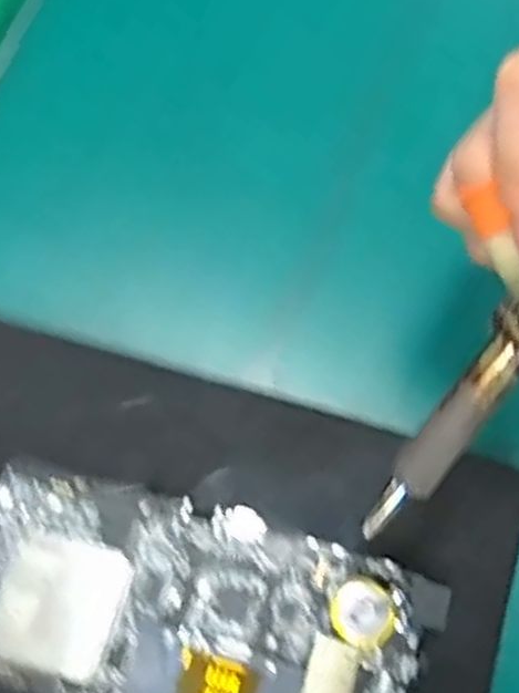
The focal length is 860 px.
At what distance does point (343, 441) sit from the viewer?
308mm

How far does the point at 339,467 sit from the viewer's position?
0.302 metres

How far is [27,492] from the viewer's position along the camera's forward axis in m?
0.297

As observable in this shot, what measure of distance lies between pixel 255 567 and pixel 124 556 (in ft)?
0.146

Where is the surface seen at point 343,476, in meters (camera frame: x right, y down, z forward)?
(0.029, 0.046, 0.300)

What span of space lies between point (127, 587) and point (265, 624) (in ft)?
0.156

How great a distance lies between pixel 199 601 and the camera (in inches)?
11.22

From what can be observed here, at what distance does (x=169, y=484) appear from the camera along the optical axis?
297mm

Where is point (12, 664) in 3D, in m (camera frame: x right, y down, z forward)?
(-0.081, 0.105, 0.279)

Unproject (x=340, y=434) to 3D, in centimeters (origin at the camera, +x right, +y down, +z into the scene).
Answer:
(2.9, 3.2, 30.9)

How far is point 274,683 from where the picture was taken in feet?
0.902

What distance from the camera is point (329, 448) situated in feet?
1.003

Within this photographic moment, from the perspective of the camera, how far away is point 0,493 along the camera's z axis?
11.73 inches

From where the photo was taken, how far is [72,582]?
0.940 feet
